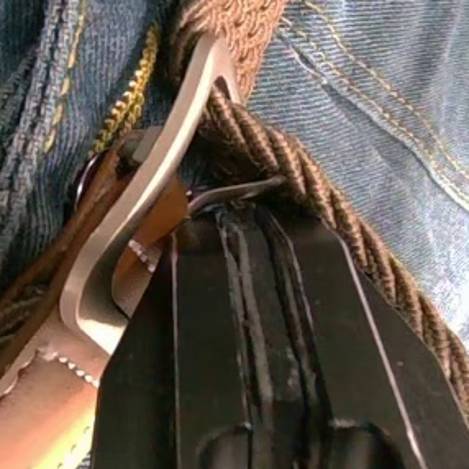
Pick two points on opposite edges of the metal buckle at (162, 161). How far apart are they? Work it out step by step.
True span ≈ 4.4 cm
Edges: (82, 331), (220, 39)
Span in pixels = √((220 - 82)² + (331 - 39)²) = 323 px
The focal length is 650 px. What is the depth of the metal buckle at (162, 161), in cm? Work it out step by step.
Depth = focal length · true span / span in pixels = 650 · 4.4 / 323 = 8.9 cm
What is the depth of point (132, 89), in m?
0.094
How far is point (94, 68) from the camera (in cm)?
8.8
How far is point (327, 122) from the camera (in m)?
0.136
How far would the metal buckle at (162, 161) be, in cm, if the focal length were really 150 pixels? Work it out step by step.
Depth = focal length · true span / span in pixels = 150 · 4.4 / 323 = 2.0 cm
